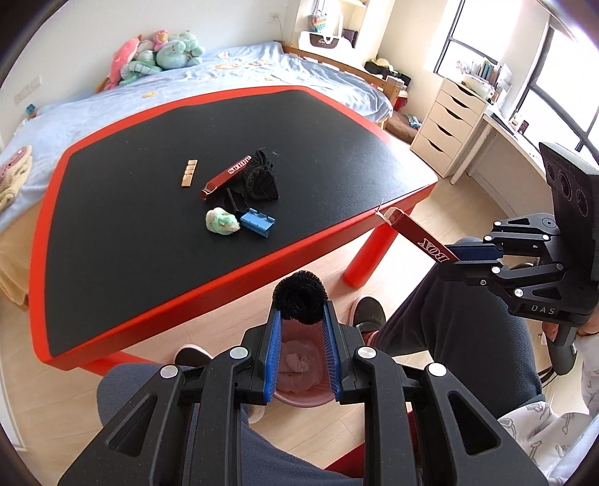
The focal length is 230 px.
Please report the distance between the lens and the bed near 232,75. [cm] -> 77.5 centimeters.
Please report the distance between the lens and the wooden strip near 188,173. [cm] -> 27.3 centimeters.
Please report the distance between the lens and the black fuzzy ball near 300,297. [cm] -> 11.4 centimeters.
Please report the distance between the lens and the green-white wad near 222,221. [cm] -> 22.4 centimeters.
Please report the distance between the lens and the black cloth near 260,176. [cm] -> 24.9 centimeters.
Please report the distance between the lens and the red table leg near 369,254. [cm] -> 63.0 centimeters.
